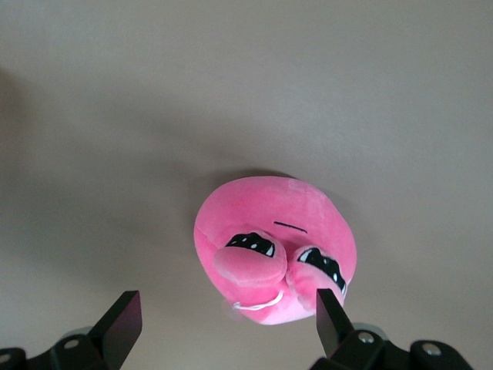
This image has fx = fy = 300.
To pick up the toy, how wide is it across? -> 165 millimeters
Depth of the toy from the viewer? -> 247 millimeters
